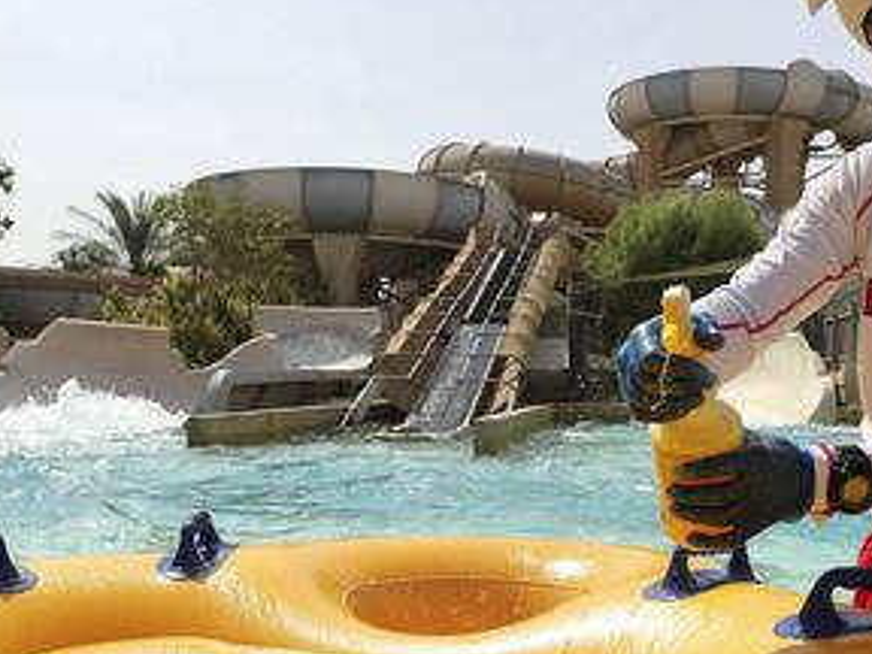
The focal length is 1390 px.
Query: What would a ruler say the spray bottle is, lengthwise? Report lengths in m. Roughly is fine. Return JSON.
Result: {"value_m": 0.2}
